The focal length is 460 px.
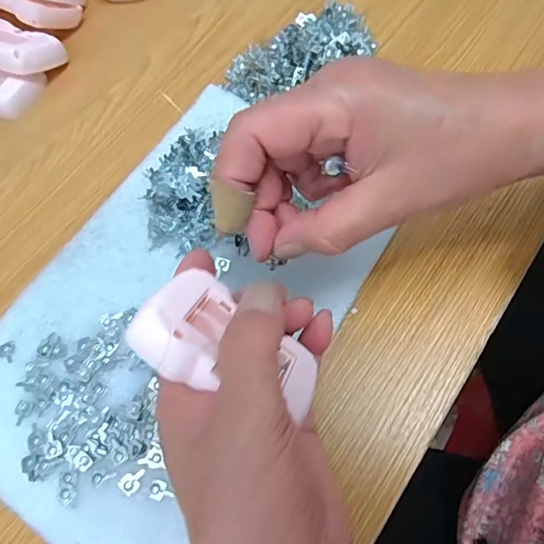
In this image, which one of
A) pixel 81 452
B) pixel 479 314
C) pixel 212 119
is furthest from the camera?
pixel 212 119

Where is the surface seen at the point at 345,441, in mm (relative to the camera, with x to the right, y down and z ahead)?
(42, 97, 261)

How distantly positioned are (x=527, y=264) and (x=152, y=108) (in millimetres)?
309

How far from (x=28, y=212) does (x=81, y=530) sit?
22.2cm

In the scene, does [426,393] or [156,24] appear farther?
[156,24]

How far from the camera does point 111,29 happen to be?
431 millimetres

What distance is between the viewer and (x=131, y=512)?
0.246 meters

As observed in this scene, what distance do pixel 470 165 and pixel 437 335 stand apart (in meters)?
0.130

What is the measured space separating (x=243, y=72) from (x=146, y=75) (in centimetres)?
8.8

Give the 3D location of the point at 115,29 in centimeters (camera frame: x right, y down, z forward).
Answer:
(-14.2, -22.0, 43.2)

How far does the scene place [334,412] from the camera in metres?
0.268

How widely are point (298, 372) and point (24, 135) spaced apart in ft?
1.028

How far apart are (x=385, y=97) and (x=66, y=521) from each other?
263 millimetres

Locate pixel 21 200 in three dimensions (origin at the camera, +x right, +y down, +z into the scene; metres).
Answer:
(-0.186, -0.052, 0.351)

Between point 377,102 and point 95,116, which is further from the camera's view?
point 95,116

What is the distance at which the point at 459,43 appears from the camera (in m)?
0.397

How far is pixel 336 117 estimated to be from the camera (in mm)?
177

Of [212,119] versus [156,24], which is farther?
[156,24]

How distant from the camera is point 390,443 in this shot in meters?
0.259

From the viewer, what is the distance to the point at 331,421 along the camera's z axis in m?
0.266

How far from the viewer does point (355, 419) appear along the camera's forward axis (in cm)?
26.6

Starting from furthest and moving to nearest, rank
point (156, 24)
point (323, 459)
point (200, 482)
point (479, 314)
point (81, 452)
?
point (156, 24)
point (479, 314)
point (81, 452)
point (323, 459)
point (200, 482)

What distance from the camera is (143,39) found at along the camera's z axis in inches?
16.71
